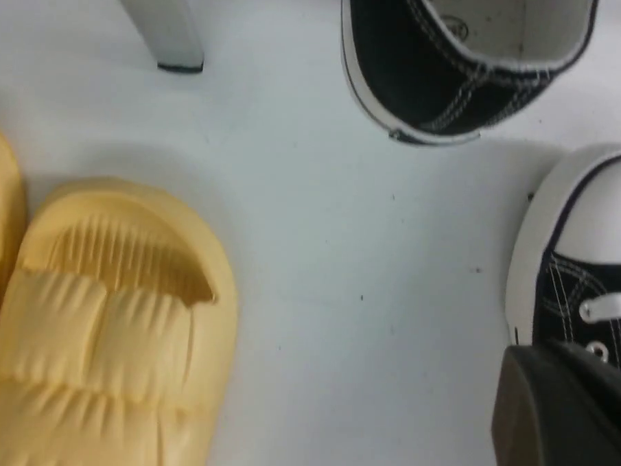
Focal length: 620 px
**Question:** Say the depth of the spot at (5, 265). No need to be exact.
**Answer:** I'd say 28 cm.

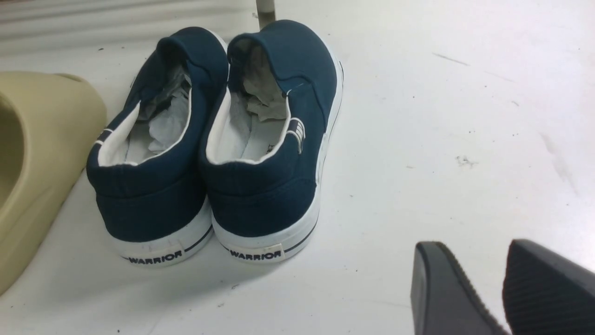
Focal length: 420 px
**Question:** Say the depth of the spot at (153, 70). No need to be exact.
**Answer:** I'd say 32 cm.

